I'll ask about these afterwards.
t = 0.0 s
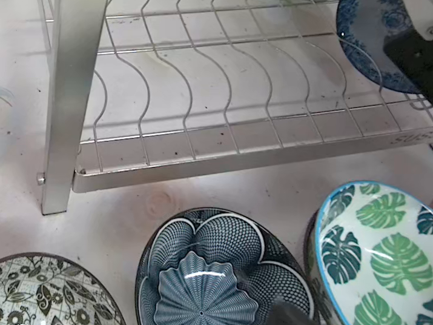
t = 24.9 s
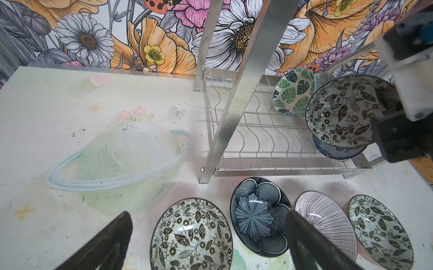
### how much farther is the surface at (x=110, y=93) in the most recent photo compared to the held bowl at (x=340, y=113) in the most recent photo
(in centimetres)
9.1

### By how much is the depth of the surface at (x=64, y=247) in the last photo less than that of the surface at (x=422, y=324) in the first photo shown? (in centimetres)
12.8

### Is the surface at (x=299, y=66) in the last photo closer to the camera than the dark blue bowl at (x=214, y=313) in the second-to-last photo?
No

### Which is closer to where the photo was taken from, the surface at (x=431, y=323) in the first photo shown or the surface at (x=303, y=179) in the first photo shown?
surface at (x=431, y=323) in the first photo shown

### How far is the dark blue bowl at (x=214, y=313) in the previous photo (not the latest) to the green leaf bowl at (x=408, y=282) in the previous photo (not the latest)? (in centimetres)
14.2

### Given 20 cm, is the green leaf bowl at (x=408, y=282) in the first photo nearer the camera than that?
No

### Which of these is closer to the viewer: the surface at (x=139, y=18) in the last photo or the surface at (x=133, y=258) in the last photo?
surface at (x=133, y=258) in the last photo

